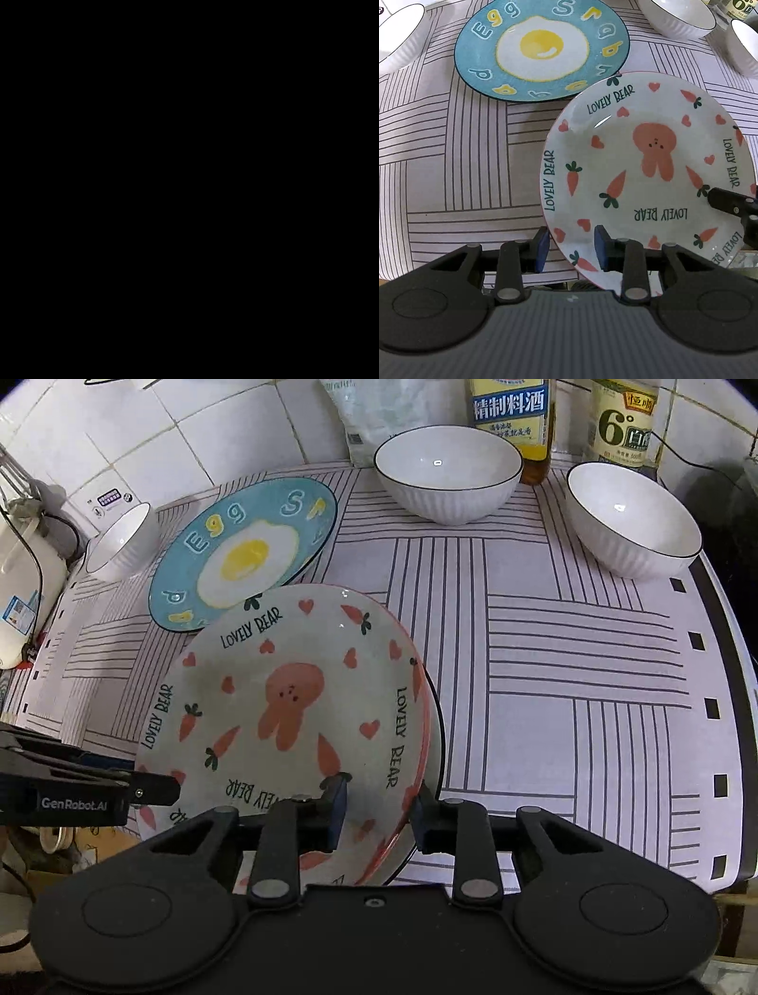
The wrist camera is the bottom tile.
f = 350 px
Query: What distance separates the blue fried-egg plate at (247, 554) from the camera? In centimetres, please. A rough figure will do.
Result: 30 cm
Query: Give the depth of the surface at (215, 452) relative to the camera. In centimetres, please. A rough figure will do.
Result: 34 cm
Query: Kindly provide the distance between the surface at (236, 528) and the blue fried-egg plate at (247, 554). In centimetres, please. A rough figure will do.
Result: 5 cm
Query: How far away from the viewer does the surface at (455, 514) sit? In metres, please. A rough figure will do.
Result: 0.23 m
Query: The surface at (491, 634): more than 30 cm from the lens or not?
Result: no
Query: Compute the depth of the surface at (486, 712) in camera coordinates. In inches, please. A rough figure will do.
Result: 8 in
